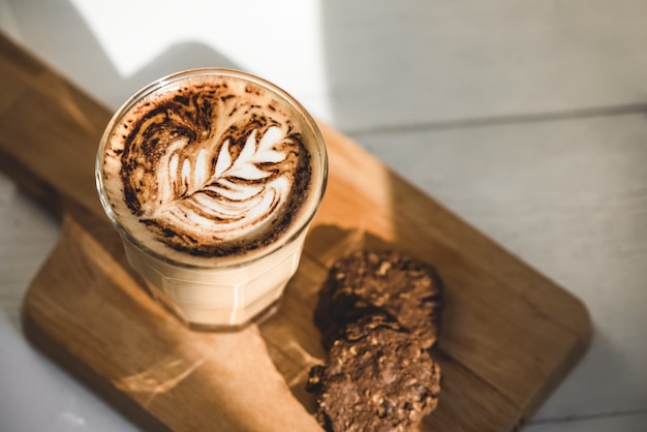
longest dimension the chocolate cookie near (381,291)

Roughly 5.1 centimeters.

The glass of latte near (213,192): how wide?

roughly 8.7 centimeters

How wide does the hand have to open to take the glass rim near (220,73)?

It's about 9.0 centimeters across.

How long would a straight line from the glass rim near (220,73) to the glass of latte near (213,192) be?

I get 5.2 centimeters.

